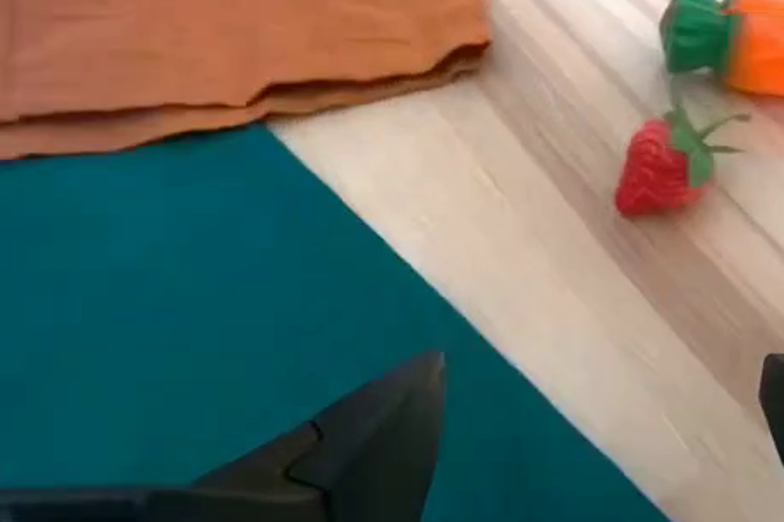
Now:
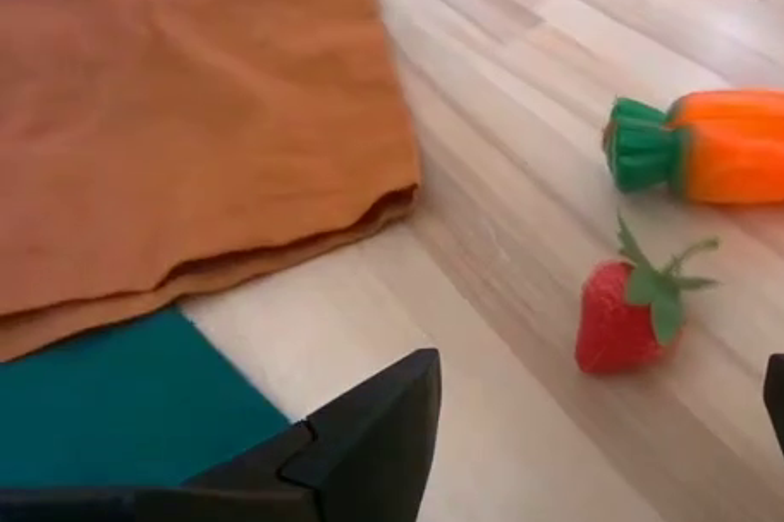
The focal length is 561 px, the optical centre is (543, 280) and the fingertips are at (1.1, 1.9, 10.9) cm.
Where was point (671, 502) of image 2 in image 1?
[677, 315]
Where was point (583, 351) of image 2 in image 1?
[622, 192]
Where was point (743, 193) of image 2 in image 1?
[778, 83]
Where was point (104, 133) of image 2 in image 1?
out of view
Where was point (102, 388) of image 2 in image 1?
[203, 182]
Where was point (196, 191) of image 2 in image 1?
[284, 25]
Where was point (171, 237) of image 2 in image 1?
[262, 62]
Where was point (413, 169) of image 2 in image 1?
[483, 29]
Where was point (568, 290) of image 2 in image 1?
[613, 150]
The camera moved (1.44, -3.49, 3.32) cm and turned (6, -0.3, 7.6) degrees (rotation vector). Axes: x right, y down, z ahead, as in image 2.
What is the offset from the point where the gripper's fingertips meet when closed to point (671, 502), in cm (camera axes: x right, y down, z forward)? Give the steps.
Match in image 1: (677, 315)
Lens distortion: small
With the camera's turn undone = (677, 315) rotated by (-6, 0.3, -7.6) degrees = (689, 356)
Shift in y = 356 - 502 = -146 px
Pixels from centre = 356 - 280 = 76 px
Depth = (focal length * move down - pixels from centre * move ahead) / shift = (561 * (-3.49) - 76 * 3.32) / (-146) = (-1957.89 - 252.32) / (-146) = -2210.21 / (-146) = 15.1 cm
Right of the camera = (x - centre x) * depth / focal length = (671 - 543) * 15.1 / 561 = 3.4 cm
Down from the camera = (y - centre y) * depth / focal length = (502 - 280) * 15.1 / 561 = 6.0 cm
Offset = (right, down, depth) - fingertips = (3.4, 6.0, 15.1) - (1.1, 1.9, 10.9) = (2.3, 4.1, 4.2) cm
If I closed now, would that point be between the fingertips? no
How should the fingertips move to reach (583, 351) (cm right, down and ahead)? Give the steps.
Match in image 1: (622, 192)
Lens distortion: small
With the camera's turn undone = (622, 192) rotated by (-6, 0.3, -7.6) degrees = (616, 242)
Shift in y = 242 - 351 = -109 px
Pixels from centre = 242 - 280 = -38 px
Depth = (focal length * move down - pixels from centre * move ahead) / shift = (561 * (-3.49) - (-38) * 3.32) / (-109) = (-1957.89 - (-126.16)) / (-109) = -1831.73 / (-109) = 16.8 cm
Right of the camera = (x - centre x) * depth / focal length = (583 - 543) * 16.8 / 561 = 1.2 cm
Down from the camera = (y - centre y) * depth / focal length = (351 - 280) * 16.8 / 561 = 2.1 cm
Offset = (right, down, depth) - fingertips = (1.2, 2.1, 16.8) - (1.1, 1.9, 10.9) = (0.1, 0.2, 5.9) cm
If I closed now, would that point be between the fingertips? no
